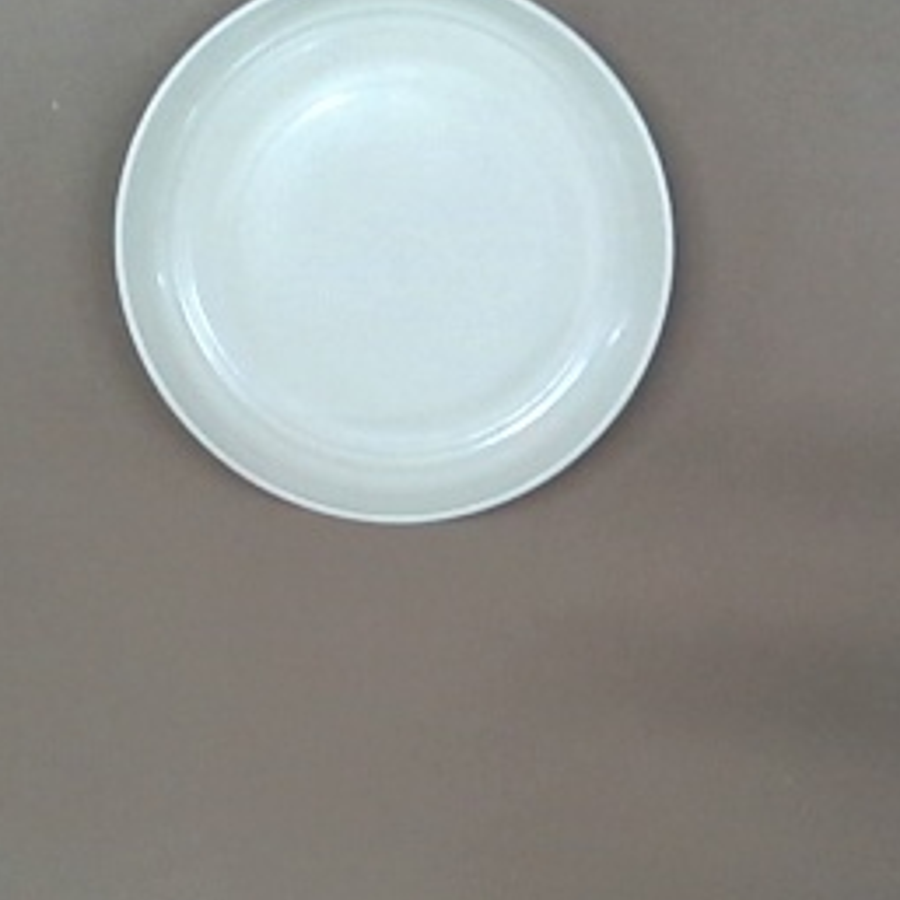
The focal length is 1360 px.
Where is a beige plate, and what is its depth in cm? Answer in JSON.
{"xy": [397, 246], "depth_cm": 50.3}
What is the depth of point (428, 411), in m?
0.518
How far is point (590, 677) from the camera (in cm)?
54.9
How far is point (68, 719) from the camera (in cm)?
55.4
